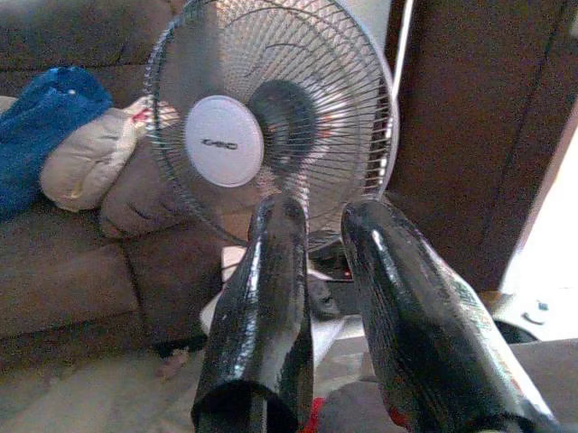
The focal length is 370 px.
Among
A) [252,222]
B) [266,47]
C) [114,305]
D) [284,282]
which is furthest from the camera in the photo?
[114,305]

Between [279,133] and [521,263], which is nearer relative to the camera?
[279,133]

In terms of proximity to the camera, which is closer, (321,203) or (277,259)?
(277,259)

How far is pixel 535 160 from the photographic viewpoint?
927mm

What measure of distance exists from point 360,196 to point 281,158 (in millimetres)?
114

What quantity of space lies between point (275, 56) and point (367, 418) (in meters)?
0.410

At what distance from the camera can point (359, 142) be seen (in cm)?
43.3

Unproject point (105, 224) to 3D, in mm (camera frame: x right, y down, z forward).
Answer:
(-396, 27, 792)

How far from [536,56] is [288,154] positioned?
0.823 metres

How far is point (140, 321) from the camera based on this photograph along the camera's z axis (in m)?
0.929

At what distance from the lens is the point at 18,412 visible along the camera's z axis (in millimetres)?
893

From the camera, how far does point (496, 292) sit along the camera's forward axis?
995mm

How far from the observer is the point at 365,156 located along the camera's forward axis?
434 millimetres

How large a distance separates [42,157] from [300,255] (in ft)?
3.080

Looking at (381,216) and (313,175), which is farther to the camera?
(313,175)

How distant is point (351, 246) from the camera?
86mm

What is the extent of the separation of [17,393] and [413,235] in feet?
3.957

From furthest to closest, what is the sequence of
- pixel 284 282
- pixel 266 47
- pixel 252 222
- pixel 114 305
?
1. pixel 114 305
2. pixel 266 47
3. pixel 252 222
4. pixel 284 282

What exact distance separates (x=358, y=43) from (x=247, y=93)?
160 millimetres

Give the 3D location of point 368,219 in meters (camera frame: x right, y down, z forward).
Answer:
(0.019, 0.002, 0.083)

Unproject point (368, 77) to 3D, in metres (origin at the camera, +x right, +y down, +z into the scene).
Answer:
(0.089, -0.148, 0.399)

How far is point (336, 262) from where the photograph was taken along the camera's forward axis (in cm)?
81.5

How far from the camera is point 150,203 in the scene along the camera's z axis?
2.558 ft
